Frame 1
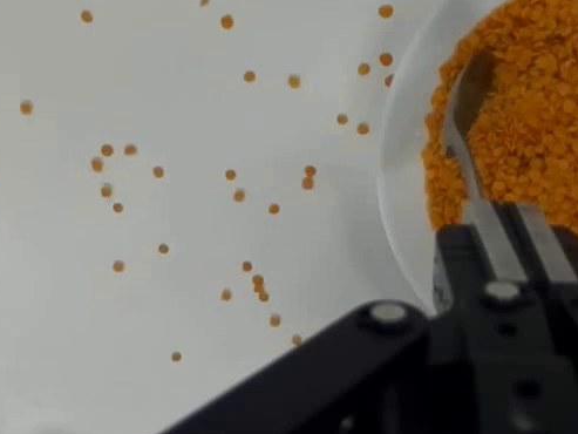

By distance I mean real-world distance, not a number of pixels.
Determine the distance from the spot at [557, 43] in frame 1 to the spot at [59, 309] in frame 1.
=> 21.6 cm
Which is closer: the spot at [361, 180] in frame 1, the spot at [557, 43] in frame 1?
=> the spot at [557, 43] in frame 1
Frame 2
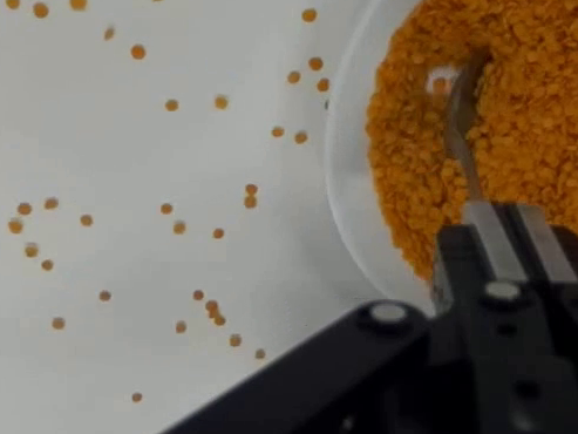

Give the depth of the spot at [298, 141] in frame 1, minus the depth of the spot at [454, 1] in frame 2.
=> 4.8 cm
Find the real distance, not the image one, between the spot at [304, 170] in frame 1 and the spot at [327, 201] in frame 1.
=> 1.5 cm
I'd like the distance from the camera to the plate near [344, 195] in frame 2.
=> 27.1 cm
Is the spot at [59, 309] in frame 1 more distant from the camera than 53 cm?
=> no
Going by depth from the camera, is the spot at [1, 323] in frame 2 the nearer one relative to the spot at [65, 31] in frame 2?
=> no
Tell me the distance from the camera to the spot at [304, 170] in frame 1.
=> 29.5 cm
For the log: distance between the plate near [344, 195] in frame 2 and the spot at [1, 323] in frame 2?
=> 13.0 cm
